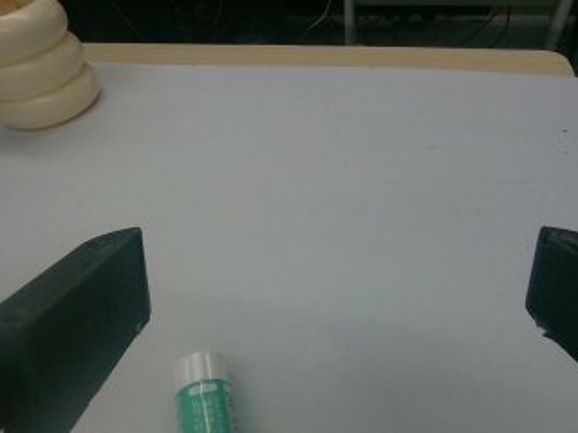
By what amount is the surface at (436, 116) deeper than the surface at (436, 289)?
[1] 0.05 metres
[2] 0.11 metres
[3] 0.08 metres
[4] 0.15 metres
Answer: [2] 0.11 metres
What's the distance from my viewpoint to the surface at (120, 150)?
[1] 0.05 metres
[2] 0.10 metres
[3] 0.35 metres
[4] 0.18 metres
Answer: [3] 0.35 metres
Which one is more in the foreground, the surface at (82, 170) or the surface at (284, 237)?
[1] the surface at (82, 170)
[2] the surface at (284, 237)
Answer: [2] the surface at (284, 237)
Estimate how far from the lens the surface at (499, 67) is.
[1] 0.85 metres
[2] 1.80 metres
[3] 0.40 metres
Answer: [3] 0.40 metres
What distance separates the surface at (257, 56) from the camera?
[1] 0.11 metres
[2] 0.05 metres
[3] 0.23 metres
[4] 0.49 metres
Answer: [4] 0.49 metres
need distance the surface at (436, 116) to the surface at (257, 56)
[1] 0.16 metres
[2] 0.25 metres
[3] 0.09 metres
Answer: [2] 0.25 metres
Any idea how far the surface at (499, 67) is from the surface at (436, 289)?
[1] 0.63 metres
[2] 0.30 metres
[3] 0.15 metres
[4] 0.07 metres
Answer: [2] 0.30 metres
